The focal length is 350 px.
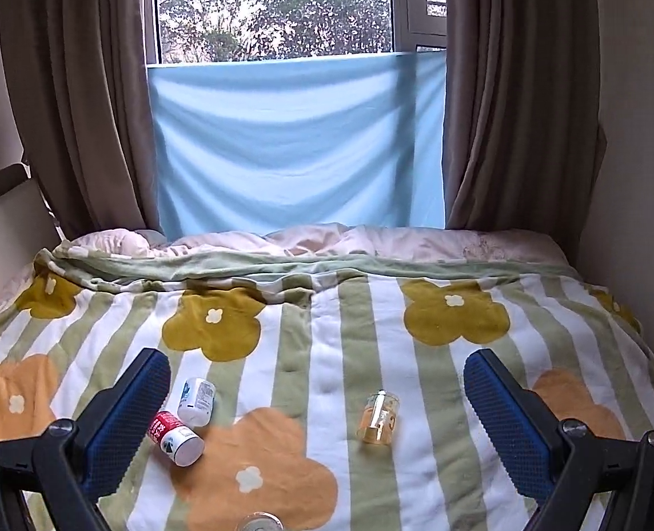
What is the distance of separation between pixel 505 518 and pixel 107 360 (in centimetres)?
84.1

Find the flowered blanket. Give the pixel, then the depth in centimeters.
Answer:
(371, 491), 46.6 centimeters

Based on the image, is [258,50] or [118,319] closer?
[118,319]

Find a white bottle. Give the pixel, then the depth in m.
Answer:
(195, 401), 0.558 m

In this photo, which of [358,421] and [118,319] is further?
[118,319]

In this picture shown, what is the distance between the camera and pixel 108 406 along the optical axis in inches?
2.93

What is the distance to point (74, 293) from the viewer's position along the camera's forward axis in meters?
0.806

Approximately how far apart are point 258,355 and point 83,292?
557mm

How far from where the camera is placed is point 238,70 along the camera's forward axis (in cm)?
102.5

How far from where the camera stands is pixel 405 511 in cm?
43.1

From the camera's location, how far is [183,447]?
0.479 metres

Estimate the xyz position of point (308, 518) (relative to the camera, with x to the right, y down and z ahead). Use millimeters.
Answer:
(-24, 381, 429)

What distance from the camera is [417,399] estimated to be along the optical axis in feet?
2.012

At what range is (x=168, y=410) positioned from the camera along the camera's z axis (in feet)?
1.926

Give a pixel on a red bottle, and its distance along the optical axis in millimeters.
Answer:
(177, 438), 483 millimeters

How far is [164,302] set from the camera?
0.838 metres

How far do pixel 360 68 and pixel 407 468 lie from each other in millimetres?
1117

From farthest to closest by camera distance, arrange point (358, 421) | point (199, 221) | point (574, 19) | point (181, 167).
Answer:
point (199, 221)
point (181, 167)
point (574, 19)
point (358, 421)

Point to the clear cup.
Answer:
[378, 418]

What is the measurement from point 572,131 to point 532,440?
51.20 inches

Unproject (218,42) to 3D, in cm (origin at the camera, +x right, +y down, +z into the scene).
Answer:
(-36.5, -75.3, 97.8)
